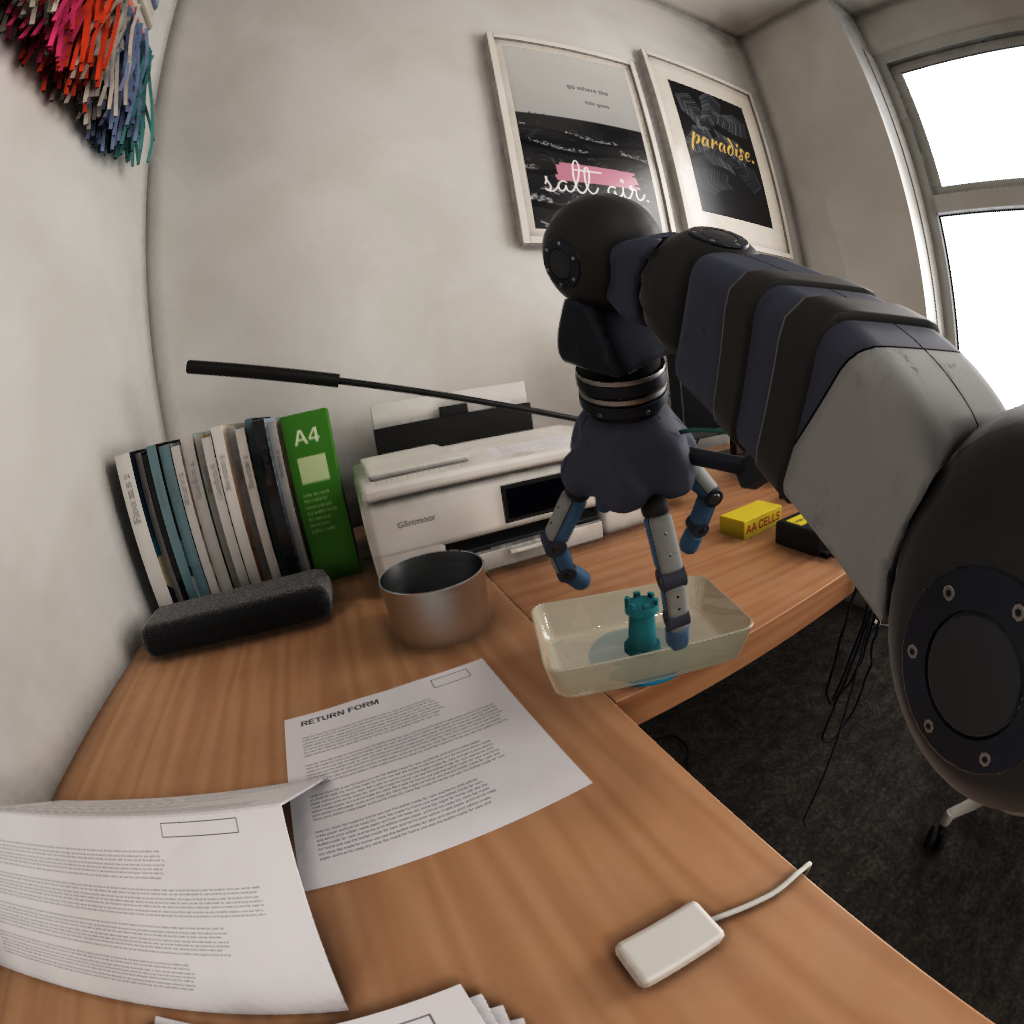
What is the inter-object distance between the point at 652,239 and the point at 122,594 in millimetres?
777

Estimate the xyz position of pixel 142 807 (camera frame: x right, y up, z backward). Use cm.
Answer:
(-25.8, -20.6, -20.1)

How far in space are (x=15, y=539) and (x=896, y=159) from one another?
2294 millimetres

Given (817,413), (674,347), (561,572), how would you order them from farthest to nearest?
(561,572)
(674,347)
(817,413)

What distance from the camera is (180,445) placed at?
0.579 metres

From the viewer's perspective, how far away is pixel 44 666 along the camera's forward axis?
291 mm

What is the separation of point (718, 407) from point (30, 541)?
25.21 inches

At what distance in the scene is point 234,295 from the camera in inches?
31.71

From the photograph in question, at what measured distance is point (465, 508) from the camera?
63.9 centimetres

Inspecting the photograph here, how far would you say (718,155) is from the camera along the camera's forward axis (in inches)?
45.29

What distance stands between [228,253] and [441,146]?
571 mm

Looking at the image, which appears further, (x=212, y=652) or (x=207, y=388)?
(x=207, y=388)

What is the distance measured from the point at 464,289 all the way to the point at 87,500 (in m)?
0.885

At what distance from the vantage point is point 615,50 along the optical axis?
3.119 ft

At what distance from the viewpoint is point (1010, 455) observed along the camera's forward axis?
0.047 metres

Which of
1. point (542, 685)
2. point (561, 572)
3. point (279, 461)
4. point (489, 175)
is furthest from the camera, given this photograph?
point (489, 175)

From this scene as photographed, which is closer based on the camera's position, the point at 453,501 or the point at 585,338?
the point at 585,338

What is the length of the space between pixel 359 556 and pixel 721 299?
78.2cm

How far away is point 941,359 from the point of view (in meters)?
0.081

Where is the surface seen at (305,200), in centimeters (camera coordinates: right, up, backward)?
(-46.8, 70.5, -80.8)

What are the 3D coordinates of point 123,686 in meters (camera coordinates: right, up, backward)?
(-0.508, -0.228, -0.423)

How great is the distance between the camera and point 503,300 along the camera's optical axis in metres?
1.035

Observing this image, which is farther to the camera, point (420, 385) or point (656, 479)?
point (420, 385)
